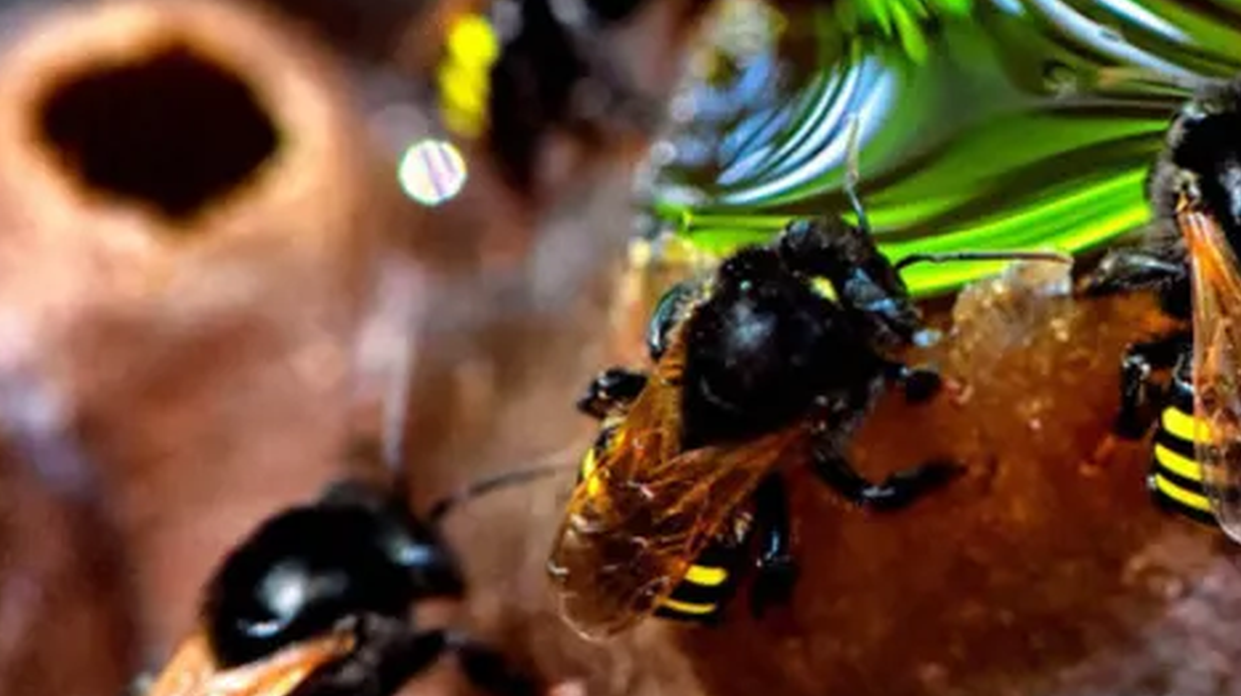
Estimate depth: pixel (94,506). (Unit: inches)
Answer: 2.7 inches
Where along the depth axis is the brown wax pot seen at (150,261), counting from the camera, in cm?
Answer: 6.7 centimetres
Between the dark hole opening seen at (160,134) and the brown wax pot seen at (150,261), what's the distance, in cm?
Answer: 0.4 centimetres
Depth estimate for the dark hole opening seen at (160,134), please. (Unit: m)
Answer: 0.070 metres
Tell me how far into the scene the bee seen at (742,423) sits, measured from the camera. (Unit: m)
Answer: 0.057 metres
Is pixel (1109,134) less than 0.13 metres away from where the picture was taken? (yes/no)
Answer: yes
